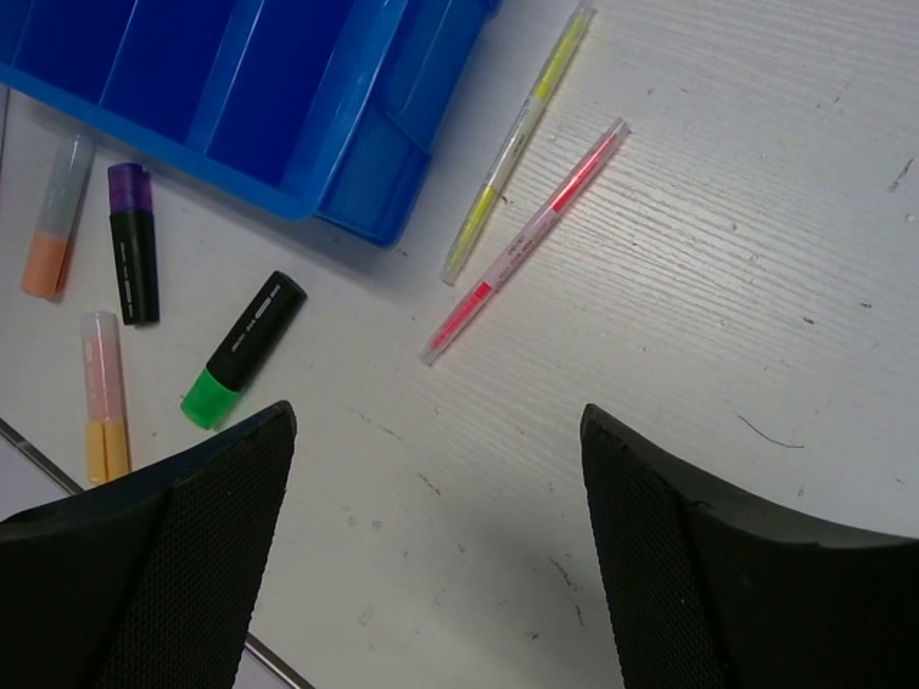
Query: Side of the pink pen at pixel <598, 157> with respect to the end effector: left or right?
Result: right
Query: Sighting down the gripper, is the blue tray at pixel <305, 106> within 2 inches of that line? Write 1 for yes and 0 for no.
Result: 0
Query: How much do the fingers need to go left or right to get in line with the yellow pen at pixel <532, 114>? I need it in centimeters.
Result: 4.1 centimeters right
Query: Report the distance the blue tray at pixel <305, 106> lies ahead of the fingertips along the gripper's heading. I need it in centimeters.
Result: about 22.9 centimeters
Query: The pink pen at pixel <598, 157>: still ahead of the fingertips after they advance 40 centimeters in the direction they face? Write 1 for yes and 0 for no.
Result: 0
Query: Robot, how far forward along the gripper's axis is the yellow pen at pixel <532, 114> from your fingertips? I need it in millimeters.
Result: about 187 millimeters
